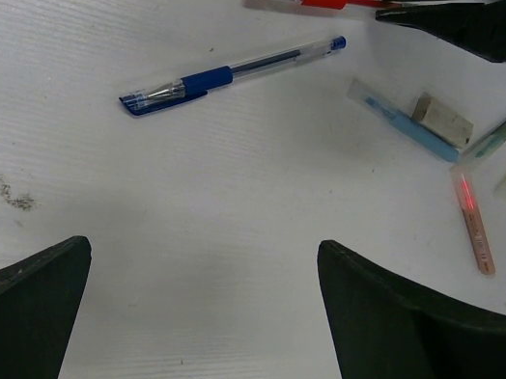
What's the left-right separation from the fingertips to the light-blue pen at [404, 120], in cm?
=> 14.0 cm to the right
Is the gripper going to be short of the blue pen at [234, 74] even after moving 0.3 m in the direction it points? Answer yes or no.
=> No
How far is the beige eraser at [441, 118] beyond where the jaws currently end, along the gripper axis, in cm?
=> Approximately 14.5 cm
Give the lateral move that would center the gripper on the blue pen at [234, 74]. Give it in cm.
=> 1.6 cm to the right
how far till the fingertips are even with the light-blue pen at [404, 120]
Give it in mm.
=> Approximately 136 mm
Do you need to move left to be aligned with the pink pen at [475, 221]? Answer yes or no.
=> No
